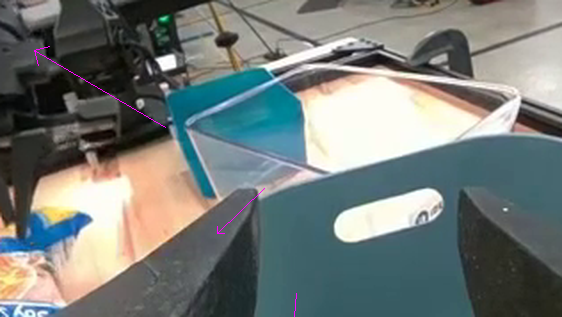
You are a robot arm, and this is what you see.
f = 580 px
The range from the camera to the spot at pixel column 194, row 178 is 25 inches.
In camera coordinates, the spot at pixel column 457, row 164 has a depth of 12 inches.
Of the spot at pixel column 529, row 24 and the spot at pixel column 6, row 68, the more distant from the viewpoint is the spot at pixel column 529, row 24.
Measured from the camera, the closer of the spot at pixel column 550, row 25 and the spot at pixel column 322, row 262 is the spot at pixel column 322, row 262.
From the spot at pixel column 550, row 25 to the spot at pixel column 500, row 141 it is 122 inches.
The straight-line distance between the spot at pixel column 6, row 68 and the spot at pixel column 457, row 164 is 14 inches.
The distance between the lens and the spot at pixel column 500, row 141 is 12 inches.
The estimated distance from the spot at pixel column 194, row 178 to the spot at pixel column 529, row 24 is 116 inches.
